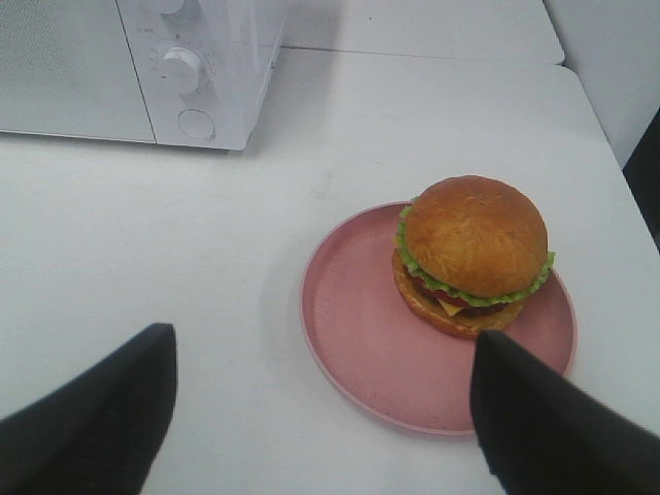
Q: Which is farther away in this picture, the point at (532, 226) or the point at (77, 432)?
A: the point at (532, 226)
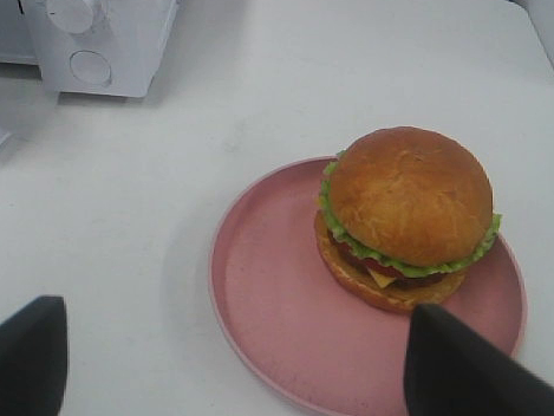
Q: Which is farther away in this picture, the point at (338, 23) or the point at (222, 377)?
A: the point at (338, 23)
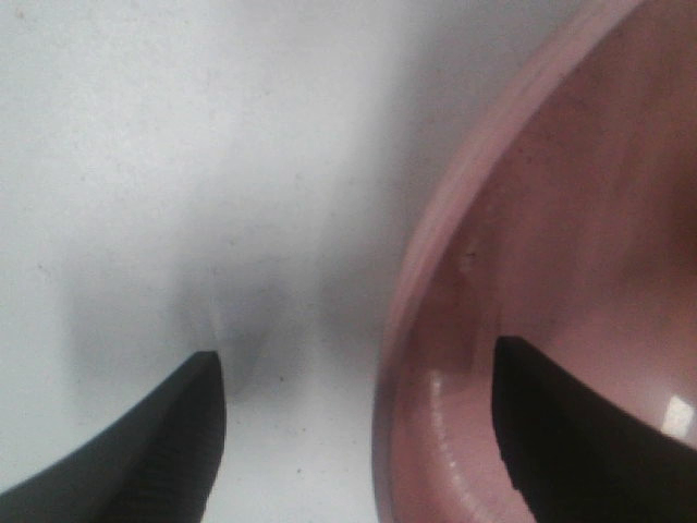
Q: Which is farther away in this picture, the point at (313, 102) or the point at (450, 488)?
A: the point at (450, 488)
